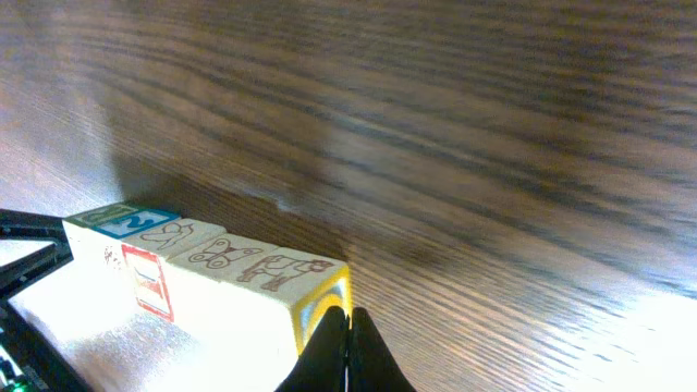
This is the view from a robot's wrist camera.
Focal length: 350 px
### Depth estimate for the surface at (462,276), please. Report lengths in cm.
9.9 centimeters.

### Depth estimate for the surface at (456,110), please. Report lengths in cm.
8.8 centimeters.

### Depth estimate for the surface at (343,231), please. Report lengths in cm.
11.8 centimeters.

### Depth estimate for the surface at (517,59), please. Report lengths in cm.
7.8 centimeters.

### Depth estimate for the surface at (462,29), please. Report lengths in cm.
8.2 centimeters.

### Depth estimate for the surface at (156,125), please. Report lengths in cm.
16.1 centimeters.

